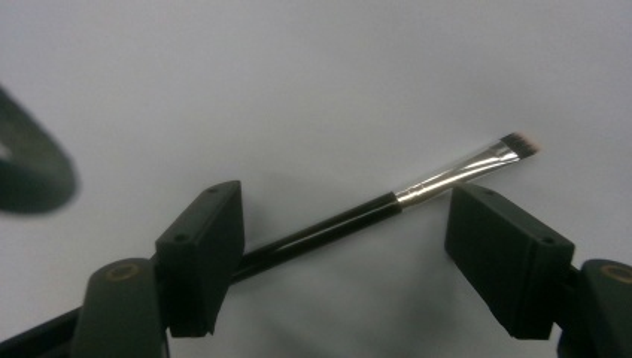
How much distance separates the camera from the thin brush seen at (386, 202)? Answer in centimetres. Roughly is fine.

11

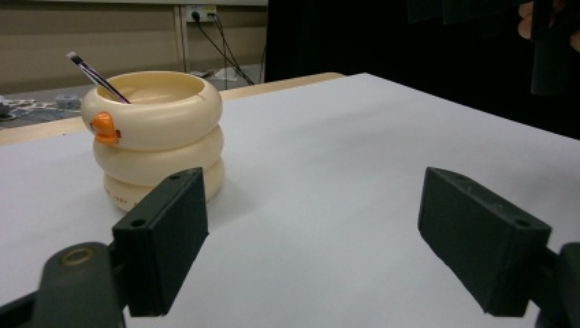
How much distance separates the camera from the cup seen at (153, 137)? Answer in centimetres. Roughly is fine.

21

